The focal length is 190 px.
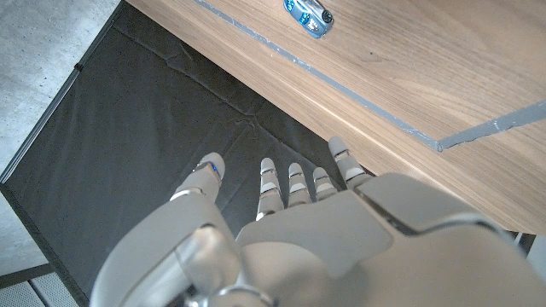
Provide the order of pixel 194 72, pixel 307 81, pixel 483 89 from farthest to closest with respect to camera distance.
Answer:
pixel 194 72 > pixel 307 81 > pixel 483 89

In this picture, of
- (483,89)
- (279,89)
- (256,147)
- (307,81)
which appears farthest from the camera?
(256,147)

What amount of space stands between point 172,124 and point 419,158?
2.363 ft

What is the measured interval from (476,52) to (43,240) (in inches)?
46.73

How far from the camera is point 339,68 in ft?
0.971

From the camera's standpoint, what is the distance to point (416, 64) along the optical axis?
21.2 cm

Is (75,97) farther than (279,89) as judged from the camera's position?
Yes

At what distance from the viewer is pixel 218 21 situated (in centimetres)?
42.9

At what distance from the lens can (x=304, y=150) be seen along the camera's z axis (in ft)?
2.035

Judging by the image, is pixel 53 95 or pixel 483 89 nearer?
pixel 483 89

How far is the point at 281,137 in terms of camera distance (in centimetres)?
63.9

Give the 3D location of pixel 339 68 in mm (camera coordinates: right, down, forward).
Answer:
(110, -129, 298)

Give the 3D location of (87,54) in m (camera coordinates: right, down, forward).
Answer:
(-0.798, -0.421, 0.836)

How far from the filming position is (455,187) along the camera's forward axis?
0.343 metres

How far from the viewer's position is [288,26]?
0.968 ft

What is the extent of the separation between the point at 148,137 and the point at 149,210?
0.240 metres

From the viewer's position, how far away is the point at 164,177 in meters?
0.654

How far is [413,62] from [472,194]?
26.9 centimetres

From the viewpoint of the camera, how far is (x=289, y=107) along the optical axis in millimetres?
561

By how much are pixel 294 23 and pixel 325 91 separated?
0.133 meters

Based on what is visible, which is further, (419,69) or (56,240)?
(56,240)

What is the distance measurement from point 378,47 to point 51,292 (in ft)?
6.573

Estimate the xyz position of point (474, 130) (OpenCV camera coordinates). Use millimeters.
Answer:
(248, -31, 229)
